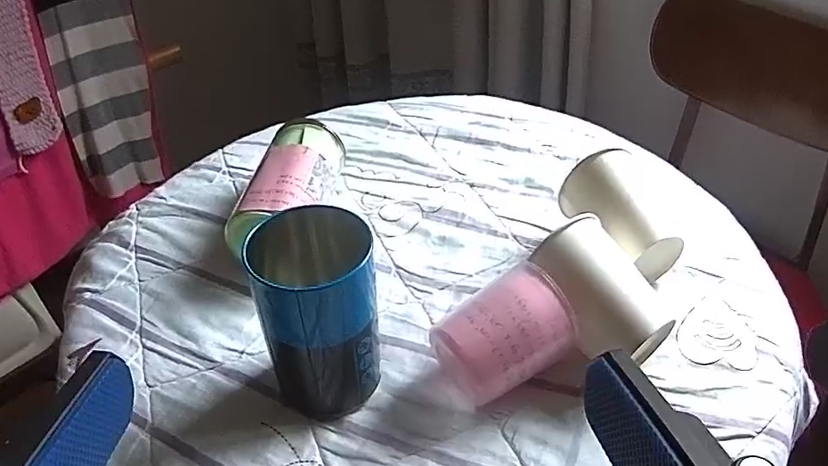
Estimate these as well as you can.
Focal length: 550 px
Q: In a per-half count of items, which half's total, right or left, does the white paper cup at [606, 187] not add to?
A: left
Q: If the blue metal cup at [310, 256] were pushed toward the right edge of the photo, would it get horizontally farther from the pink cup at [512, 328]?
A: no
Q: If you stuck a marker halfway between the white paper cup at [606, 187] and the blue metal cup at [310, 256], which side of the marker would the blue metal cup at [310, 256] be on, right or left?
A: left
